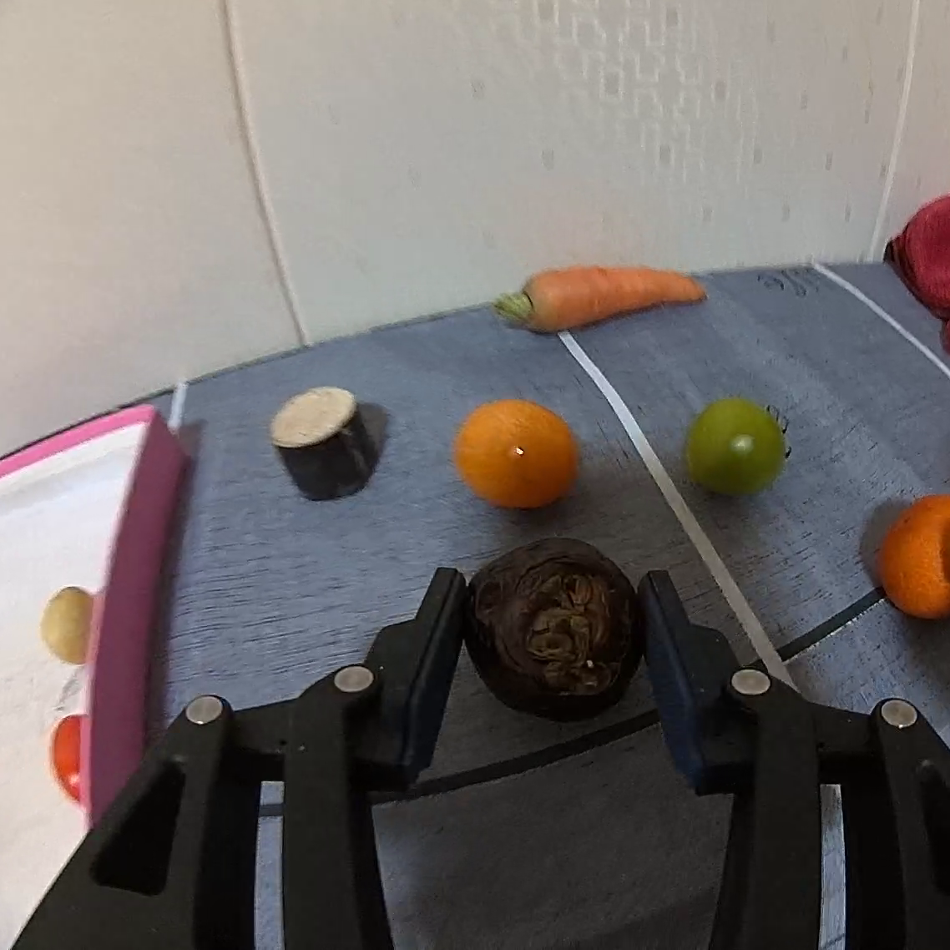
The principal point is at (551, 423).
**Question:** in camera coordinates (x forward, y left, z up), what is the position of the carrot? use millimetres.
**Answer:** (231, -26, 70)

